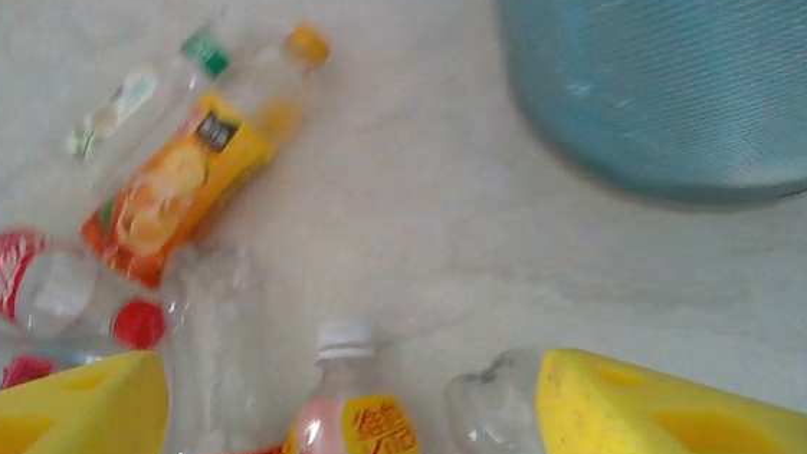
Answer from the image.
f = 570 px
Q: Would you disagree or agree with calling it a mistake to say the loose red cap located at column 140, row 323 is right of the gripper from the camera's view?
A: agree
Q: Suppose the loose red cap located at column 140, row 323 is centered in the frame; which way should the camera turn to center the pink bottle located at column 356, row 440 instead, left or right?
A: right
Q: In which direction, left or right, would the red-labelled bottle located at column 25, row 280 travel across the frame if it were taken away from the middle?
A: left
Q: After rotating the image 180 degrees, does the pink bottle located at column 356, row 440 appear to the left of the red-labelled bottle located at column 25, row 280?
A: yes
